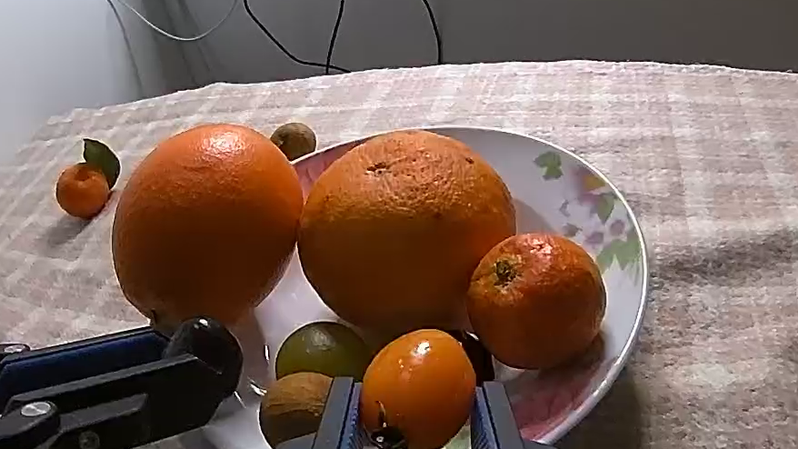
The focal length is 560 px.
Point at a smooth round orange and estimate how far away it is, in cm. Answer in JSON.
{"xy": [207, 216], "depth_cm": 16.4}
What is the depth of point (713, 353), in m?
0.173
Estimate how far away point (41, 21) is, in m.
0.504
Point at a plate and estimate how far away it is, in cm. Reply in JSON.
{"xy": [555, 187], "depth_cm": 21.6}
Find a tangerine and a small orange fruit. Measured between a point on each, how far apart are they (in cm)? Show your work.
Tangerine: pixel (399, 220), depth ≈ 16.7 cm
Small orange fruit: pixel (419, 380), depth ≈ 11.1 cm
Offset in the image plane ≈ 3.6 cm
Depth offset = 16.7 - 11.1 = 5.6 cm
Total distance = sqrt(offset in the image plane^2 + depth offset^2) = sqrt(3.6^2 + 5.6^2) = 6.7 cm
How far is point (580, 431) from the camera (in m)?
0.165
